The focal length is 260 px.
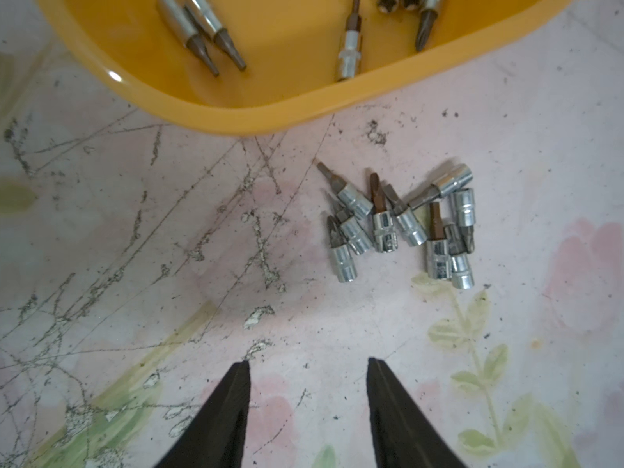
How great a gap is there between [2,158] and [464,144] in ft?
0.756

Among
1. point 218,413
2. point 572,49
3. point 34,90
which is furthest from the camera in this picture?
point 572,49

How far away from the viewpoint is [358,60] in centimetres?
12.0

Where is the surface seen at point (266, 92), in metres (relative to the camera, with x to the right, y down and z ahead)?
(-0.022, -0.064, 0.126)

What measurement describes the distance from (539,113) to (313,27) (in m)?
0.130

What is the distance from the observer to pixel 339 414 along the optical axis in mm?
156

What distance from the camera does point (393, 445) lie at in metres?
0.074

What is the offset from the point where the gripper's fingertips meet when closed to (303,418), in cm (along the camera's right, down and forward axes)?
(-0.4, 5.1, 5.8)

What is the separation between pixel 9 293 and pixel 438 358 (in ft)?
0.759

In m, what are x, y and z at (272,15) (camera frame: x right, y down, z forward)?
(-0.019, -0.097, 0.121)

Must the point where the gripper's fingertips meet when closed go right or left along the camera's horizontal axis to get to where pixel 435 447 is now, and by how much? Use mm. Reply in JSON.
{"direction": "right", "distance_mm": 29}

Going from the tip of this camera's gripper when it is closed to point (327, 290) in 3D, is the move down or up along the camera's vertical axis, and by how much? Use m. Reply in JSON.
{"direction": "up", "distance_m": 0.019}

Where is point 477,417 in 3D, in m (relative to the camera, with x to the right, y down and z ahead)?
(0.102, 0.106, 0.166)

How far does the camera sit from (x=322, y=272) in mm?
144

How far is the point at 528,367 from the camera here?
16.5cm

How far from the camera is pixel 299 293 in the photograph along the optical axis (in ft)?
0.474

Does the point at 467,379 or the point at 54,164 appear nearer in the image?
the point at 54,164

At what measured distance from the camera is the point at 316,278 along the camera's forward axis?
14.4 centimetres

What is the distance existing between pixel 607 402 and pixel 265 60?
28.3 cm

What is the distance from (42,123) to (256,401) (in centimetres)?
17.0

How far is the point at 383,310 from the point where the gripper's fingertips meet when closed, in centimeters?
6.9

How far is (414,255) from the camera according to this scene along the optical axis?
0.488 feet

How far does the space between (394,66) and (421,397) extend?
0.167 meters

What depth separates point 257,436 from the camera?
15.3 centimetres

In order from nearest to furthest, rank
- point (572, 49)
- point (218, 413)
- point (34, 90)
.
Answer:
point (218, 413)
point (34, 90)
point (572, 49)

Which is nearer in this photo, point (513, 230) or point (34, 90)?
point (34, 90)
